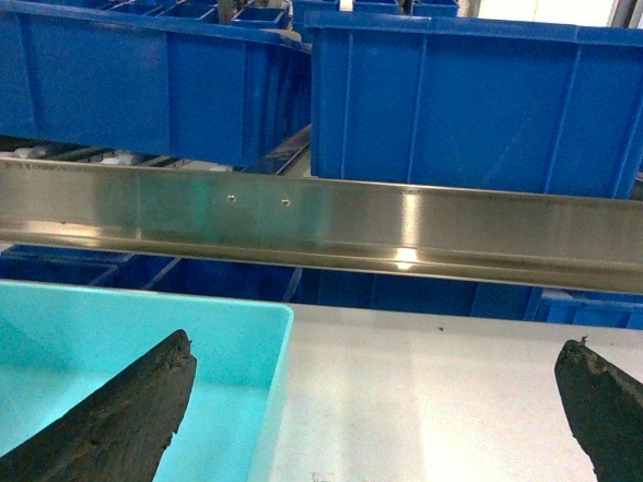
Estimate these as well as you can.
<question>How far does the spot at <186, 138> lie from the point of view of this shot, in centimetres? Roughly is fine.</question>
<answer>Roughly 61 cm</answer>
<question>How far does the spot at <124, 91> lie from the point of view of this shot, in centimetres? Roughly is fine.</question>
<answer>Roughly 59 cm</answer>
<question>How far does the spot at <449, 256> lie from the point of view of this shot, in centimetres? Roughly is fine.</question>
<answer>Roughly 45 cm</answer>
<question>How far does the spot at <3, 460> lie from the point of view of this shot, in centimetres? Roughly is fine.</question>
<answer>Roughly 6 cm</answer>
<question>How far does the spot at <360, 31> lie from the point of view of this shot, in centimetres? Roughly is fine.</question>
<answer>Roughly 40 cm</answer>
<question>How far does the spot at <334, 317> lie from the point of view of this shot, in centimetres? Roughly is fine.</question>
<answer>Roughly 52 cm</answer>
